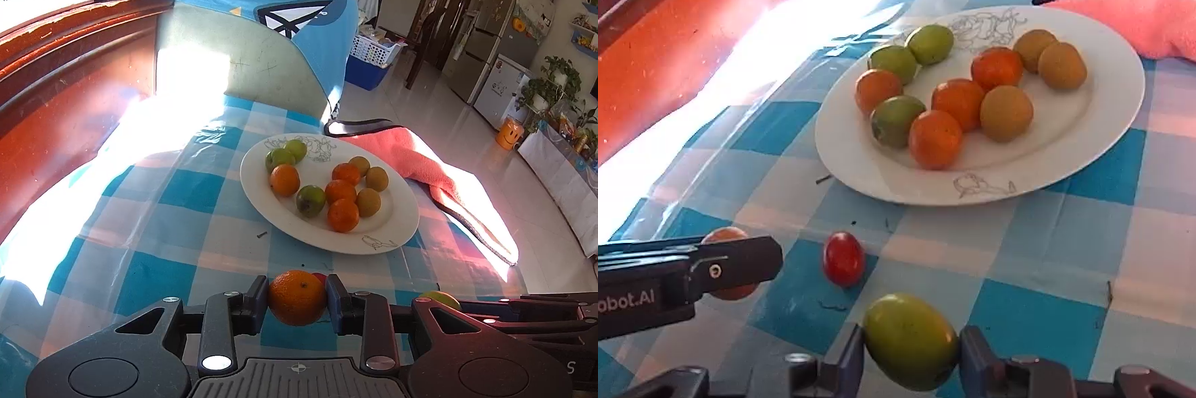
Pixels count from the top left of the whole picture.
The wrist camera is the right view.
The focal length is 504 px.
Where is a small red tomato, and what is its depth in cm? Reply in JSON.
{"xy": [843, 258], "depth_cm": 23.8}
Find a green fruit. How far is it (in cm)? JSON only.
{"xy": [911, 340], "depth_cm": 12.0}
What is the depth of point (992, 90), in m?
0.266
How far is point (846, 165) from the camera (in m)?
0.283
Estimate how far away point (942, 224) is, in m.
0.251
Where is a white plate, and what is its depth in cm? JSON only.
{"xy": [1110, 101], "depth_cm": 25.6}
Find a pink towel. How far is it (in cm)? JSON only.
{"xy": [1185, 21], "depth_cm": 25.9}
